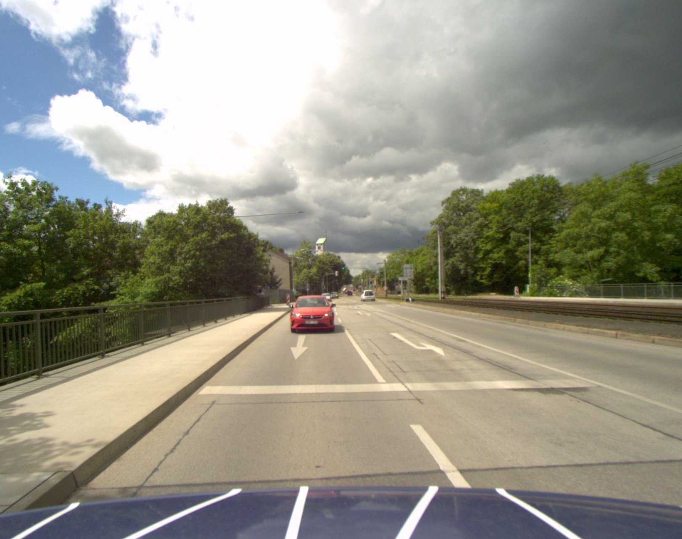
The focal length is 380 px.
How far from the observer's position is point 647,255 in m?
37.8

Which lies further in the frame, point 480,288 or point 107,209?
point 480,288

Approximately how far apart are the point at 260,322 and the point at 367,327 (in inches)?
220

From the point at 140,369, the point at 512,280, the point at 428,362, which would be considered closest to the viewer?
the point at 140,369

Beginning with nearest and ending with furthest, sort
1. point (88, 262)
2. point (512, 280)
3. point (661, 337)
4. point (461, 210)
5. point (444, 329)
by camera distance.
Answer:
point (661, 337) → point (444, 329) → point (88, 262) → point (512, 280) → point (461, 210)

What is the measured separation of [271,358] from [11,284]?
1153 inches

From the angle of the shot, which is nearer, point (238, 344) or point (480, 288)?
point (238, 344)

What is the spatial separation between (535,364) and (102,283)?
34.9 m

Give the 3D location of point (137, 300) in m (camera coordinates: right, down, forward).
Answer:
(-13.76, 2.08, 24.47)

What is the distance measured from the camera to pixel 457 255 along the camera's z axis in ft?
206

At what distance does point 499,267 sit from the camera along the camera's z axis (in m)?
62.8

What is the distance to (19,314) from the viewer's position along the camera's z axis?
2774cm

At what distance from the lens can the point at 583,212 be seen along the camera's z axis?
4075cm

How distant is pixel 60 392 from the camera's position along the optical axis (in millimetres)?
5772

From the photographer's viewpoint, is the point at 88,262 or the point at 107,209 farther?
the point at 107,209

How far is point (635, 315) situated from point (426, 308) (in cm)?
1533

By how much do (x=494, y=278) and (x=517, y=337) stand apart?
5001 centimetres

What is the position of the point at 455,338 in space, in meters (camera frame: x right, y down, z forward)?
(3.84, 2.38, 13.37)

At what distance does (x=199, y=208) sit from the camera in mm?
27601

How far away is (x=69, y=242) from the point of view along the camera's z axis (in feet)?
101

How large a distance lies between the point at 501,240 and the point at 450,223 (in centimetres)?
840

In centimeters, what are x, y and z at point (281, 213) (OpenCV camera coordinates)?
(-681, -606, 4227)

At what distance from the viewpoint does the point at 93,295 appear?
1259 inches
